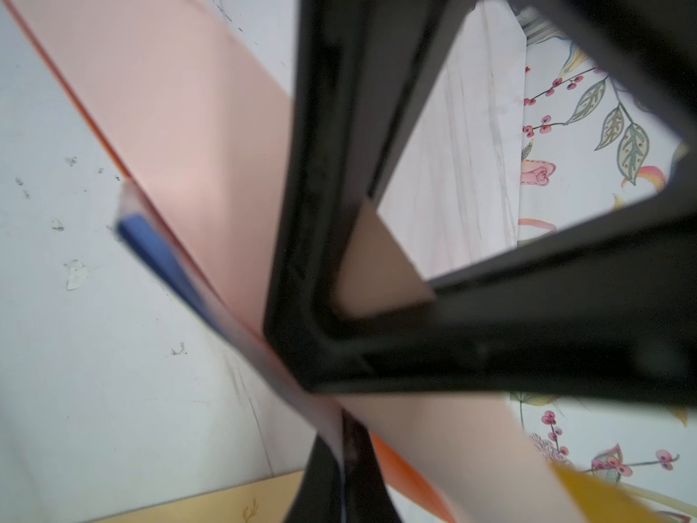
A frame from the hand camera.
- Depth reading at pixel (87, 447)?
- 142 mm or so.
- I'd like to know which is nearer the camera: pixel (634, 120) or pixel (109, 485).
- That's pixel (109, 485).
- Estimate the true distance between pixel (92, 357) and pixel (634, 120).
- Somewhere around 683 mm.
- Which is the closer of the two, pixel (127, 503) or pixel (562, 157)?
- The nearer one is pixel (127, 503).
- I need the actual distance from pixel (127, 503) to pixel (562, 157), not the on-screen one.
- It's about 665 mm.
- depth from camera for pixel (92, 357)
- Somewhere near 143 mm.
